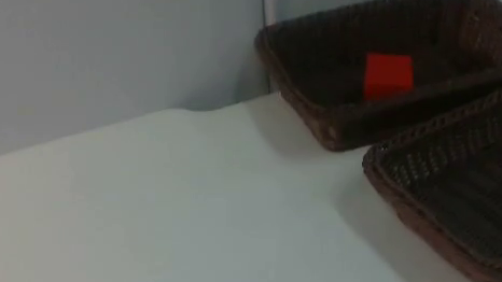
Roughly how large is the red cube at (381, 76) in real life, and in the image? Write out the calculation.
Actual size ≈ 4.9 cm
Endpoints: (364, 76), (413, 76)
Size in pixels = 413 − 364 = 49 px
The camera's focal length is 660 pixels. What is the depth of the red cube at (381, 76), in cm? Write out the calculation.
Depth = focal length × actual size ÷ size in pixels = 660 × 4.9 ÷ 49 = 66.0 cm
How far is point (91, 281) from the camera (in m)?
0.589
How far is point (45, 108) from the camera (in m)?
0.708
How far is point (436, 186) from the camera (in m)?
0.637
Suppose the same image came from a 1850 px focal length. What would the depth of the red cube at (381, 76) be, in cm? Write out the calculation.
Depth = focal length × actual size ÷ size in pixels = 1850 × 4.9 ÷ 49 = 185.0 cm
